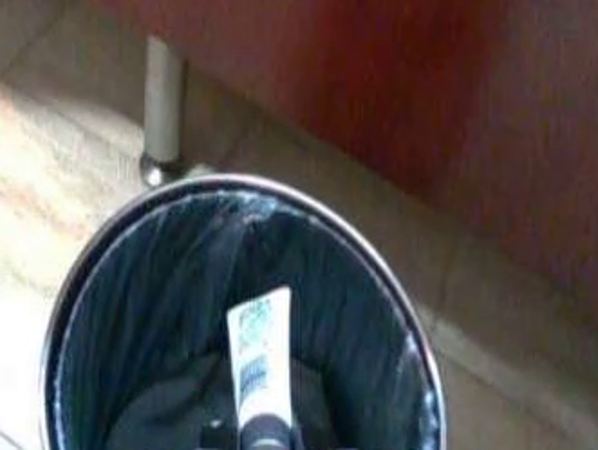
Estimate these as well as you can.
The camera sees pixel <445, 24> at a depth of 458 mm.
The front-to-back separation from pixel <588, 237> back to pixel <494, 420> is 182 mm.
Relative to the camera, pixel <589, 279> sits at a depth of 521 mm.
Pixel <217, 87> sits 819 mm from the camera.
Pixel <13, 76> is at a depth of 752 mm.
